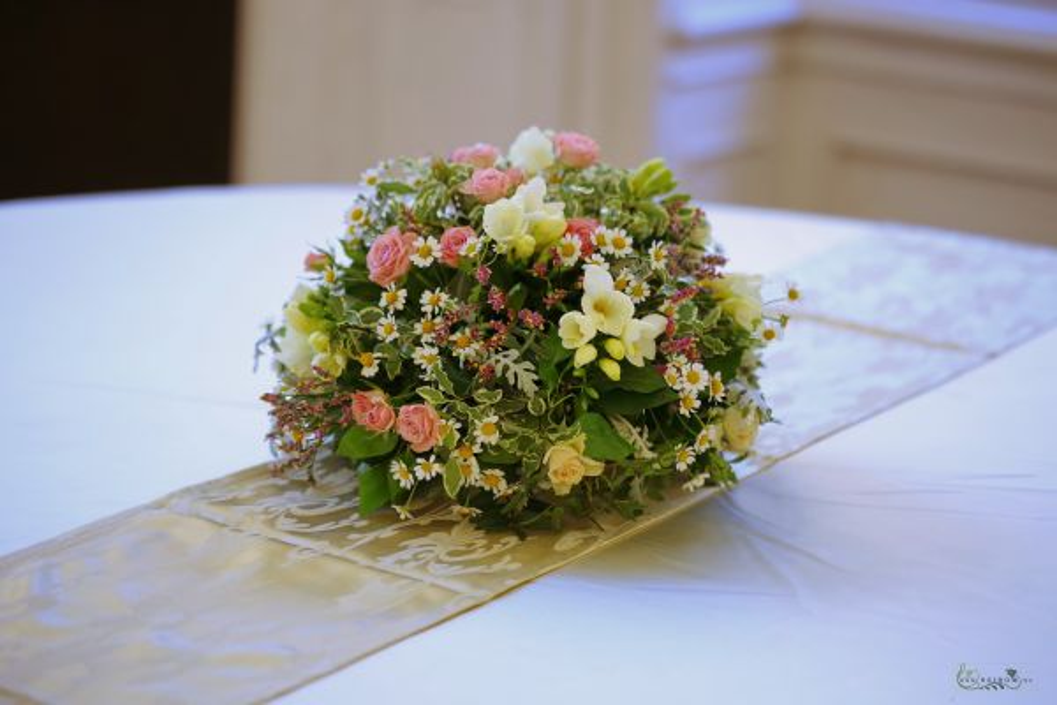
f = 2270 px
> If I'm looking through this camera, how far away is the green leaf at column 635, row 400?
The camera is 128 cm from the green leaf at column 635, row 400.
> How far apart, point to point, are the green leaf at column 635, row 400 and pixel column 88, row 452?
That's roughly 37 cm.
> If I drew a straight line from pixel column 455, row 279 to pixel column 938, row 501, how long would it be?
approx 33 cm
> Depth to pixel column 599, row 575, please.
Pixel column 599, row 575 sits about 126 cm away.
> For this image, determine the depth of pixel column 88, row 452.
144 cm from the camera.
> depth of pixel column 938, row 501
Pixel column 938, row 501 sits about 140 cm away.
